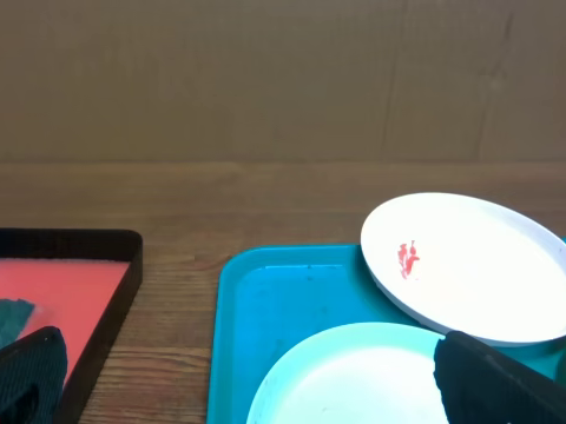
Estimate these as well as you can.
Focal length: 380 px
Query: Checking: how far is the spot at pixel 216,174 from my camera right now? A rough figure will do.
Result: 55cm
Query: Checking: how far is the spot at pixel 37,176 from my camera right now? A rough figure will do.
Result: 55cm
Query: Checking: how far is the spot at pixel 155,258 from my camera right now? A rough figure will do.
Result: 38cm
Query: Checking: how far is the spot at pixel 388,381 from my camera right now? A rough figure will do.
Result: 26cm
Query: Checking: how far is the spot at pixel 418,107 from my camera right now? A rough figure will do.
Result: 58cm
